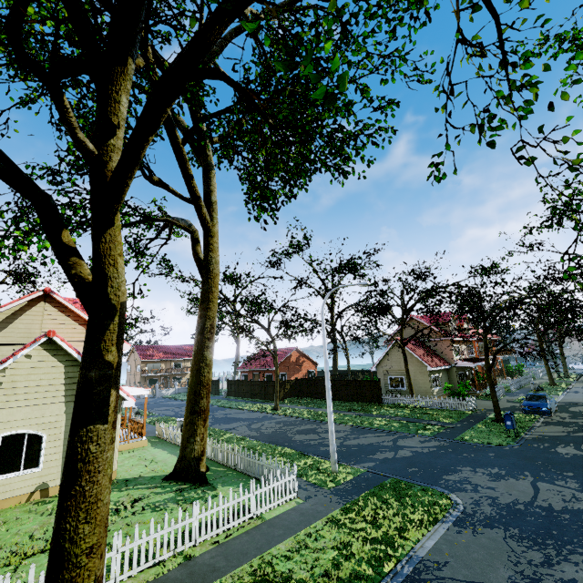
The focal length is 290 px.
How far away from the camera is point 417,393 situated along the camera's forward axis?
30.6 m

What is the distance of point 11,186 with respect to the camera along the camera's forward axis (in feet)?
17.6

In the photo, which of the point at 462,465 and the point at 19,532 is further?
the point at 462,465

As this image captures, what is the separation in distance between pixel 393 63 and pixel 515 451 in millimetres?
18849

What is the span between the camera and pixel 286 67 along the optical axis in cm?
333

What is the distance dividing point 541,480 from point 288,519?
10.0 m

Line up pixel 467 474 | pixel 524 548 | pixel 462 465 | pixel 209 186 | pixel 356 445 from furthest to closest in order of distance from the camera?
pixel 356 445, pixel 209 186, pixel 462 465, pixel 467 474, pixel 524 548

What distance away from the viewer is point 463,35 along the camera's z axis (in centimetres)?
486

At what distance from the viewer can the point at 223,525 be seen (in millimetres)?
9211

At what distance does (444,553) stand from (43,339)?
16.0m

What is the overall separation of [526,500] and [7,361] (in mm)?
19791

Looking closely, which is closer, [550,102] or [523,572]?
[550,102]

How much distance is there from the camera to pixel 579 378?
44625mm

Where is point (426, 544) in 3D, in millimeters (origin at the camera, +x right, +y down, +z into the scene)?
(3696, 6907, 7965)

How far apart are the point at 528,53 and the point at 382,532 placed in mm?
11578

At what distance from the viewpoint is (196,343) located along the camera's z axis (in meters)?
14.0

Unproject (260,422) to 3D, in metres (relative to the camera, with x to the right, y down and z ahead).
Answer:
(-2.63, 11.27, 25.14)

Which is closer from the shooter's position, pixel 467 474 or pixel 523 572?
pixel 523 572

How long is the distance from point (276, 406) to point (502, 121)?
29.7m

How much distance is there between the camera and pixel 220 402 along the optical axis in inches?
1533

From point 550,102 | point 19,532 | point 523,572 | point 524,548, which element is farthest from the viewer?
point 19,532

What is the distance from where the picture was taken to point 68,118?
4.96 m

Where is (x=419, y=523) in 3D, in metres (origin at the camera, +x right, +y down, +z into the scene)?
(3.83, 6.94, 8.73)
